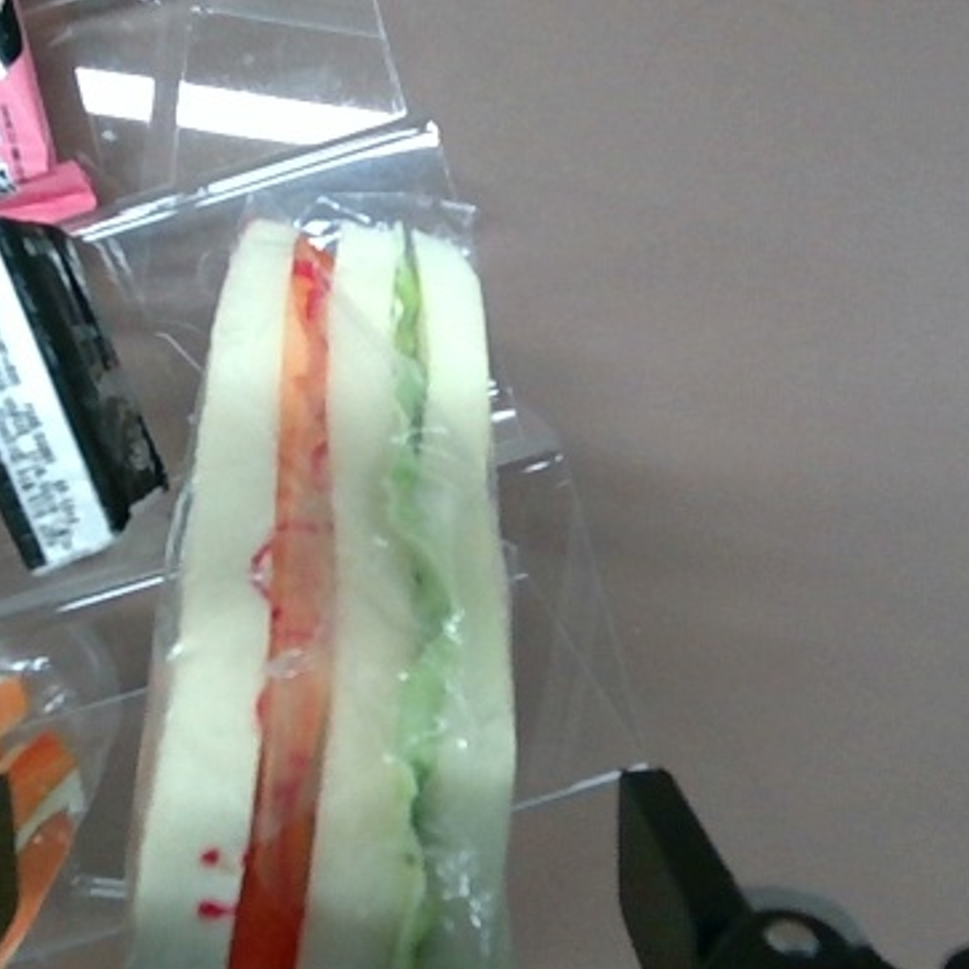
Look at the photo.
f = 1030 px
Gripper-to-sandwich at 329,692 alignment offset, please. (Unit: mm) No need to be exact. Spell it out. one millimetre to the right and nineteen millimetres up
